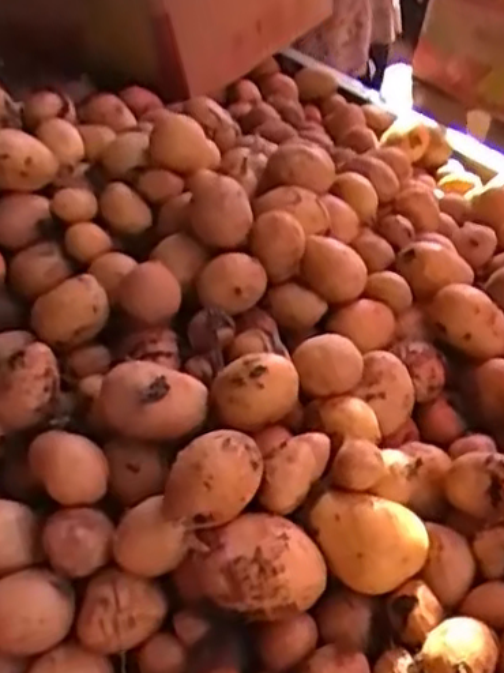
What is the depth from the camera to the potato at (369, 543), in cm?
45.6
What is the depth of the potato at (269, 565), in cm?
44.3
